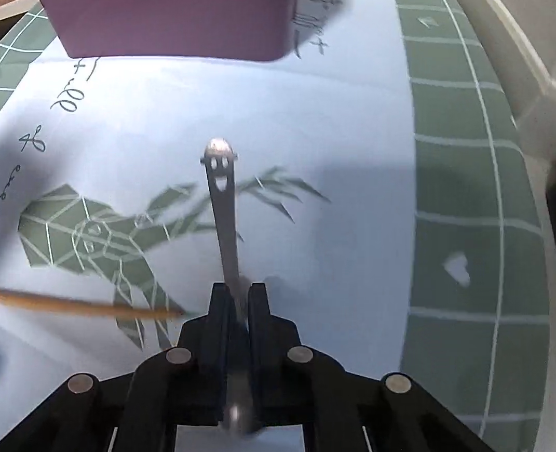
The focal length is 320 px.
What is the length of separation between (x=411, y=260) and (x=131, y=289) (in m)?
0.128

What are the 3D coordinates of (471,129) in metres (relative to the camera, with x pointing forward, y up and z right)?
(0.158, 0.055, 0.117)

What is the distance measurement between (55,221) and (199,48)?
5.48 inches

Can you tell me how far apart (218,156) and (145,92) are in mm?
73

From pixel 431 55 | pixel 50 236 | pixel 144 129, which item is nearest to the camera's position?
pixel 50 236

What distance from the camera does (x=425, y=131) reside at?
0.165 meters

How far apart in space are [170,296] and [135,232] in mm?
36

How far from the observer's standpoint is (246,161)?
157 millimetres

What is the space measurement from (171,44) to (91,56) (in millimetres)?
74

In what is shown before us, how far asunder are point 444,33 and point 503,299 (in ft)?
0.640

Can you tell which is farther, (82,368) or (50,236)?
(50,236)

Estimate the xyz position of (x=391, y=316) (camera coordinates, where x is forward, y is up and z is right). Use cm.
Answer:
(13.0, -3.9, 5.0)

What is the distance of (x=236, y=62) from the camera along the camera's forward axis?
0.610ft

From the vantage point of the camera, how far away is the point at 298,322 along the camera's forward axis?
12.8 cm

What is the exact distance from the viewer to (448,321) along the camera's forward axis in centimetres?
12.7

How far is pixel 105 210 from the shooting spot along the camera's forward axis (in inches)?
5.65

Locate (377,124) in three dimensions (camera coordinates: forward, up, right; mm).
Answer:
(168, 56, 57)

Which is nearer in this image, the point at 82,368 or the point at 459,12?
the point at 82,368

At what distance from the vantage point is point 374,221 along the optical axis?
0.146 m

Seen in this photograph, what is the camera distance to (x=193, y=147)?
0.522 ft

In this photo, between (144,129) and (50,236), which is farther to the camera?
(144,129)

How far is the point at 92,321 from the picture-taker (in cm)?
12.1

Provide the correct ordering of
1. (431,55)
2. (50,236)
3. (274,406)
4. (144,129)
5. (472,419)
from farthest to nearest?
1. (431,55)
2. (144,129)
3. (50,236)
4. (472,419)
5. (274,406)
